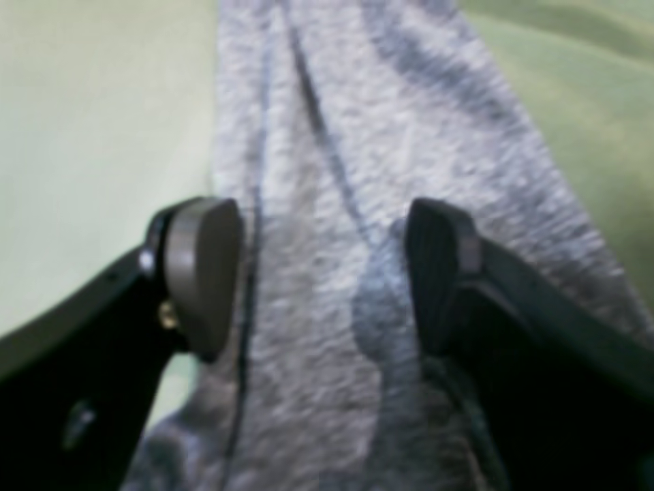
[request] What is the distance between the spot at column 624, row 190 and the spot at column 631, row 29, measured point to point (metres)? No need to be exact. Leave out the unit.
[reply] 0.06
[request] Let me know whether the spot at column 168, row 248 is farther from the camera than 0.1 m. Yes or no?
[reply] No.
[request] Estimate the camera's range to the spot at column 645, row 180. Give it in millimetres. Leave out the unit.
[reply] 114
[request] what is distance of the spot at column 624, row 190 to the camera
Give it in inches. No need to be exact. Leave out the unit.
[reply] 4
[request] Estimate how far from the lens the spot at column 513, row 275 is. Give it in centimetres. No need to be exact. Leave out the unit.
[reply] 7
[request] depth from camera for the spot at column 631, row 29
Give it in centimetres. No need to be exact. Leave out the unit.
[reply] 12
